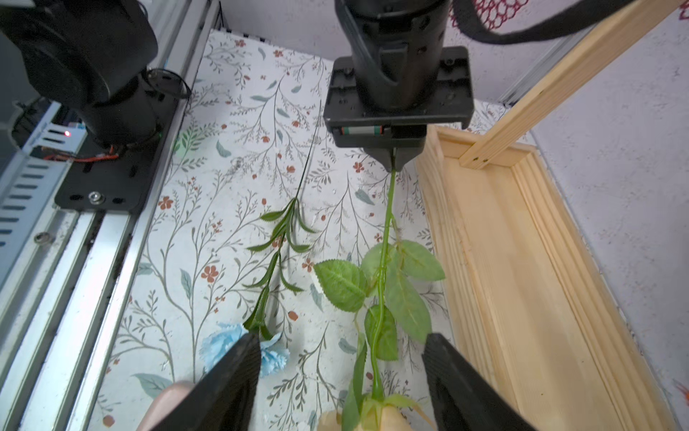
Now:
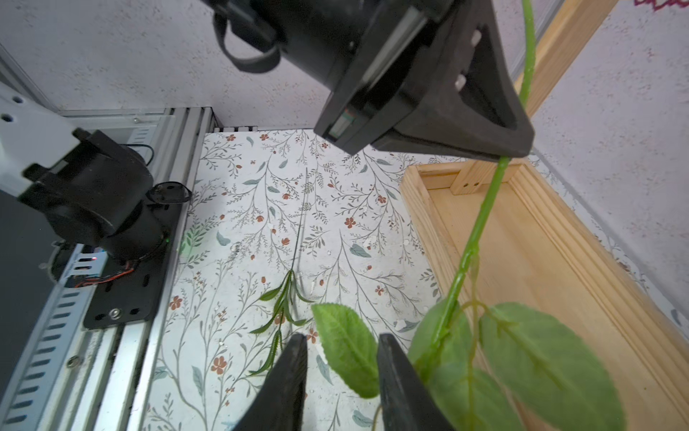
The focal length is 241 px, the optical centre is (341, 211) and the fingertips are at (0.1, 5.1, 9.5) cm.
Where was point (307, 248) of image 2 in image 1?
[312, 181]
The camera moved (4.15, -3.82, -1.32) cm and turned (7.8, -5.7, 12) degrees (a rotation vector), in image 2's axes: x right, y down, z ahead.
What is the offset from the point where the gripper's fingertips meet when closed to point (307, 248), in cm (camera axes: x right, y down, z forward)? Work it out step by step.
Match in image 1: (312, 181)
Lens distortion: small, but non-square pixels can throw off triangulation
Estimated depth ≈ 35.9 cm
Right of the camera ≈ -5.1 cm
Down from the camera ≈ 5.1 cm
Offset = (right, down, depth) - fingertips = (-5.1, 5.1, 35.9) - (0.1, 5.1, 9.5) = (-5.2, 0.0, 26.4) cm
Between the fingers? no
